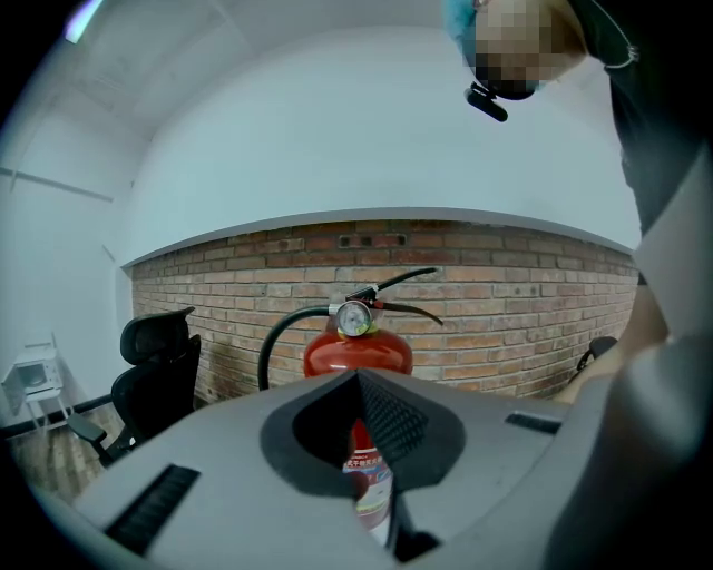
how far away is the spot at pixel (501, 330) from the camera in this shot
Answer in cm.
49.2

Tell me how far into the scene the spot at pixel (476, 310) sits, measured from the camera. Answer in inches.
20.1

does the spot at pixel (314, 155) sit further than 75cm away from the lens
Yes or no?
No.

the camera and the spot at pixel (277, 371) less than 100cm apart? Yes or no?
Yes.

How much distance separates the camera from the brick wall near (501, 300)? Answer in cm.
49.5

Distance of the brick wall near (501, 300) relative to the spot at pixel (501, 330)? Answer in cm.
11.1

